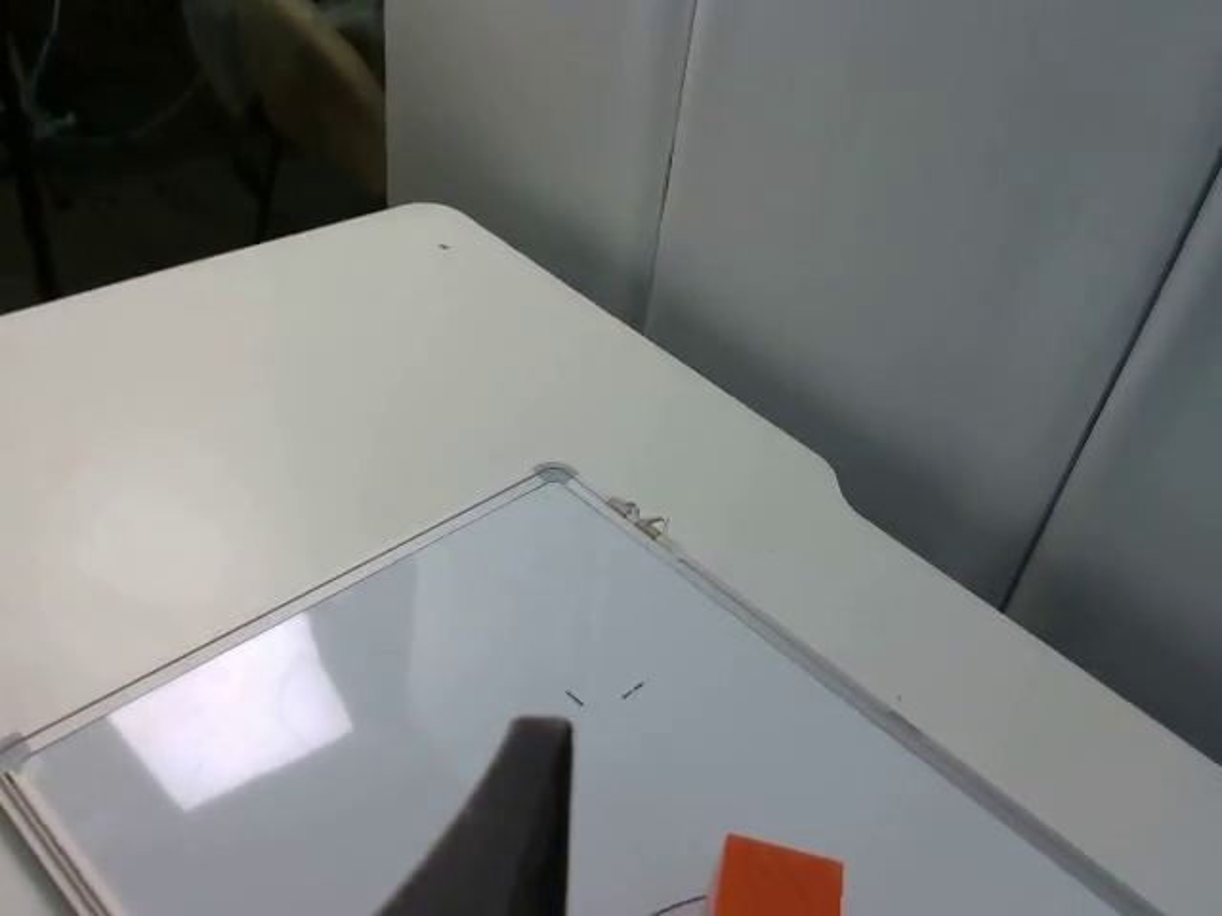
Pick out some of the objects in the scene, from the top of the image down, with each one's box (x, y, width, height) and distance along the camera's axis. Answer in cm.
chair: [237, 0, 151, 195]; 183.4 cm
whiteboard: [11, 473, 1140, 443]; 59.9 cm

